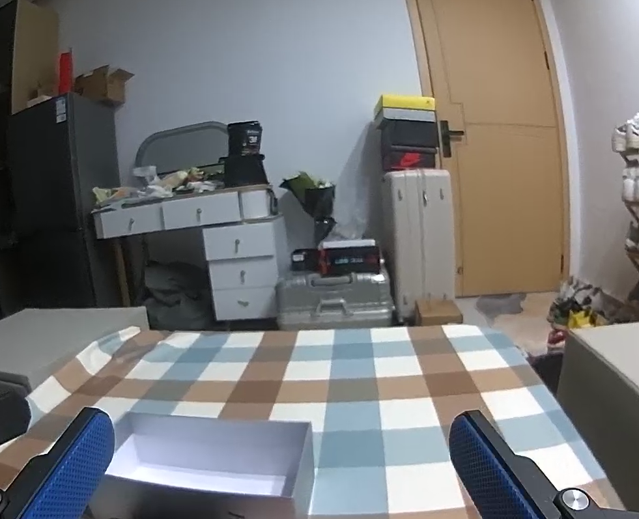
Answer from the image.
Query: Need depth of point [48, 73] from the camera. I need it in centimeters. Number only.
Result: 207.5
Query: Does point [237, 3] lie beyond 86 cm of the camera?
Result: Yep.
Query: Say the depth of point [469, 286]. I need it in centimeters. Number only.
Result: 228.8
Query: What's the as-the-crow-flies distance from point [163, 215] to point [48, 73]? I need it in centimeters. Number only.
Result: 155.3
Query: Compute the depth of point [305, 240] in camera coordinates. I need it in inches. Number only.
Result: 87.9
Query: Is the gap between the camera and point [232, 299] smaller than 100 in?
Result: Yep.
